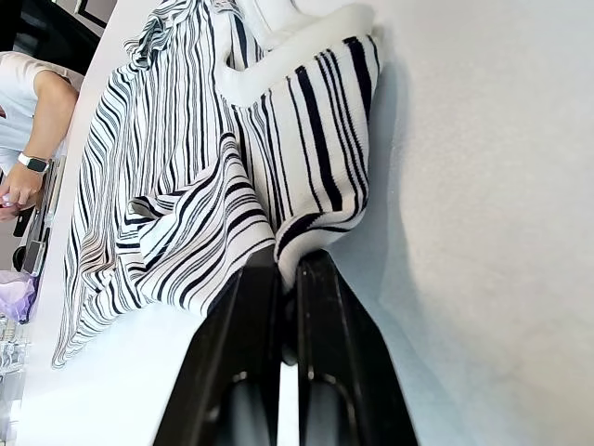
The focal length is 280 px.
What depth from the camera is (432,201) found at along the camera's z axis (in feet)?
0.289

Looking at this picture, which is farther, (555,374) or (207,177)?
(207,177)

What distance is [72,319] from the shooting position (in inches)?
11.72

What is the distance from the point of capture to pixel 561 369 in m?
0.066

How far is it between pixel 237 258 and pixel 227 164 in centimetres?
5.4

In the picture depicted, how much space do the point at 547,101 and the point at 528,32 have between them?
0.024 meters

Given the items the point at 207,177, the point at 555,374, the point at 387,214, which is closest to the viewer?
the point at 555,374

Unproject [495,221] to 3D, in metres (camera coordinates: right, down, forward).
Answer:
(0.054, -0.005, 0.078)

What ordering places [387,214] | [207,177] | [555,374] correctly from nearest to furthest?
[555,374]
[387,214]
[207,177]

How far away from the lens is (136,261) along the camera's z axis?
186 millimetres

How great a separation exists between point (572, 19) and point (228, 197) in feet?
0.413

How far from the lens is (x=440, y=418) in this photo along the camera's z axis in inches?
3.03

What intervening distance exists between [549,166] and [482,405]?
0.065 meters

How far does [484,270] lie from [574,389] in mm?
33

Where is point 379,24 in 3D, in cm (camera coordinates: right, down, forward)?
(3.2, -8.6, 11.3)

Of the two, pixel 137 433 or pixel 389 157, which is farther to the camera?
pixel 137 433

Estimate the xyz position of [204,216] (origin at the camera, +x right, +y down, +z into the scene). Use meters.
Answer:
(-0.050, -0.012, 0.149)

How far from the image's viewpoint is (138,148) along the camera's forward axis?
0.878ft

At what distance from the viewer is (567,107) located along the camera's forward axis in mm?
73

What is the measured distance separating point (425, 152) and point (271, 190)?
0.190 ft

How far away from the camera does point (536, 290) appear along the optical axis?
0.071m

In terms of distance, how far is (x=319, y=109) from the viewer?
10.1cm

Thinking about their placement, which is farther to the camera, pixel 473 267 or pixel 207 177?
pixel 207 177
